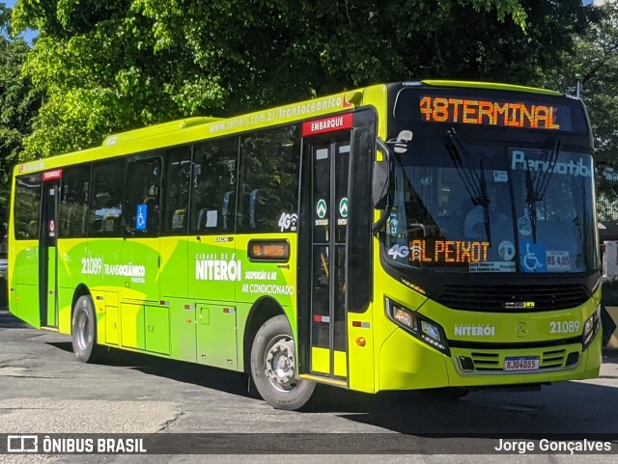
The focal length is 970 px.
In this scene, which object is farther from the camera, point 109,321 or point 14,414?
point 109,321

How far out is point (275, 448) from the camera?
8.19 meters

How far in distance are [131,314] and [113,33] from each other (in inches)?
212

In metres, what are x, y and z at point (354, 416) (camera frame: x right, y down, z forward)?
(0.47, 1.89, 9.91)

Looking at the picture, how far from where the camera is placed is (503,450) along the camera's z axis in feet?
26.6

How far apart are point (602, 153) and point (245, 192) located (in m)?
25.0

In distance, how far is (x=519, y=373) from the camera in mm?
8758

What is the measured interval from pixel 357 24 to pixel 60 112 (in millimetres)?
7212

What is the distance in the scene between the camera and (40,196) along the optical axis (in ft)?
54.4

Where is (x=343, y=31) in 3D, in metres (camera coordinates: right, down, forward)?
(0.53, -3.10, 14.90)

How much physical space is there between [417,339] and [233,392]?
401cm

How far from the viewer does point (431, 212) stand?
8.57 m

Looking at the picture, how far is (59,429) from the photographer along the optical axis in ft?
29.1

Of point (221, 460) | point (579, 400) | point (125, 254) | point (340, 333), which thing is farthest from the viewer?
point (125, 254)

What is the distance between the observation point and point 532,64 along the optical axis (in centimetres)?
1667

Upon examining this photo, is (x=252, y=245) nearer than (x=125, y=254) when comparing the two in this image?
Yes

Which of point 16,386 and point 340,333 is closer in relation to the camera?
point 340,333

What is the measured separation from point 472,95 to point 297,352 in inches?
120

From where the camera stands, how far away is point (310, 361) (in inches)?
379

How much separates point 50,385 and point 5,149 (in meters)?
24.8

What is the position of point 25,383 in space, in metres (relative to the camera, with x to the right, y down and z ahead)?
(-3.59, 1.92, 12.24)

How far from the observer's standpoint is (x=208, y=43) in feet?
50.8

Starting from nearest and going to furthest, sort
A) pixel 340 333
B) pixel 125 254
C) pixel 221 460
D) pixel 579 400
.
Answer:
pixel 221 460, pixel 340 333, pixel 579 400, pixel 125 254
